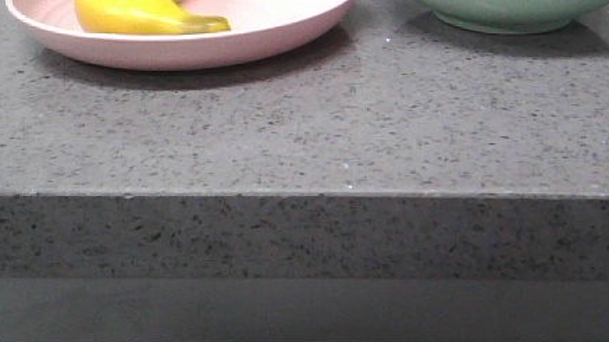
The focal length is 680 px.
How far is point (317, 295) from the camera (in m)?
0.294
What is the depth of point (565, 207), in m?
0.253
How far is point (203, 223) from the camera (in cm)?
25.6
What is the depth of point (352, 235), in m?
0.259
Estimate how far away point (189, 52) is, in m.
0.316
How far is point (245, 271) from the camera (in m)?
0.265
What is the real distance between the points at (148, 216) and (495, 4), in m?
0.199
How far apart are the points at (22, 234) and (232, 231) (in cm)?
8.0
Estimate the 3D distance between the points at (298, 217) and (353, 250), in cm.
2.6
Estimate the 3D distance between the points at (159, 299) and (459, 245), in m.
0.133
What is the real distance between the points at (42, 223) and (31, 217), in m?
0.004
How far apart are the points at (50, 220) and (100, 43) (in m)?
0.091
